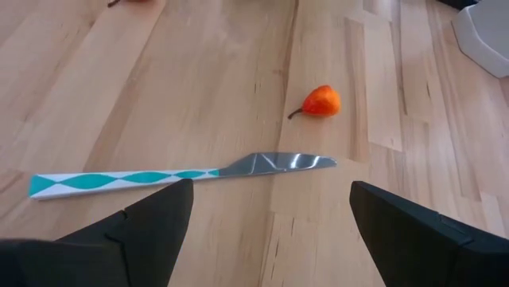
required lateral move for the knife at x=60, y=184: left
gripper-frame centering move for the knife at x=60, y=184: 13.3 centimeters to the left / 2.5 centimeters down
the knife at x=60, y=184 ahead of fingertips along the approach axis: 4.7 centimeters
